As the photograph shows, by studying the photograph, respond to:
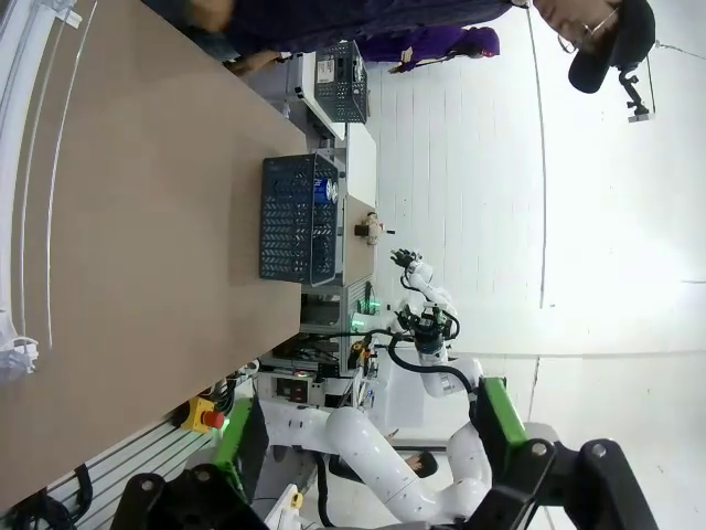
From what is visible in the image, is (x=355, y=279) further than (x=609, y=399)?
No

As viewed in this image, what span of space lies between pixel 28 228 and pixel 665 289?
205.49 inches

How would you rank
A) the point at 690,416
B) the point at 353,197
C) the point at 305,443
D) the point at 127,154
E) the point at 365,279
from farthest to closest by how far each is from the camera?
the point at 690,416, the point at 365,279, the point at 353,197, the point at 305,443, the point at 127,154

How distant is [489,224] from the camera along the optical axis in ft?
13.902

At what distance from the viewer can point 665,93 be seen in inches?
137.93

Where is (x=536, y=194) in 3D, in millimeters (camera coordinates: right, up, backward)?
(1960, 1005, -4086)

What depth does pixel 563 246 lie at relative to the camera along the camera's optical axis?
405.4 centimetres

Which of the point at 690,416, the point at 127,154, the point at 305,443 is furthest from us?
the point at 690,416

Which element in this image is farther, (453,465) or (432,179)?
(432,179)

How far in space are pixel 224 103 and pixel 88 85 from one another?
34.0 cm

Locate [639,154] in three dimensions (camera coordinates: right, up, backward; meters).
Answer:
(3.272, 1.539, -3.719)

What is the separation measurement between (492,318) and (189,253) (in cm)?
411.5

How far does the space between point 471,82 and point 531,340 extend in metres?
3.072

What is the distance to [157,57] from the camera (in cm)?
45.4

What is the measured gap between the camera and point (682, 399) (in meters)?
3.699

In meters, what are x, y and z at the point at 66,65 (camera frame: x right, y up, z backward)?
(-0.322, 0.240, -0.302)

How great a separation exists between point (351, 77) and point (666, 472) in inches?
202.46

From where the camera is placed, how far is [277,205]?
0.848 meters

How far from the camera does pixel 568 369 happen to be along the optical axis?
13.498 ft

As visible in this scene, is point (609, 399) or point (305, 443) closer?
point (305, 443)

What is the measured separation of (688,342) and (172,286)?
210.32 inches

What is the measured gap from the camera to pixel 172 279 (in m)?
0.569

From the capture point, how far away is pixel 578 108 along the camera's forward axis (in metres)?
3.872
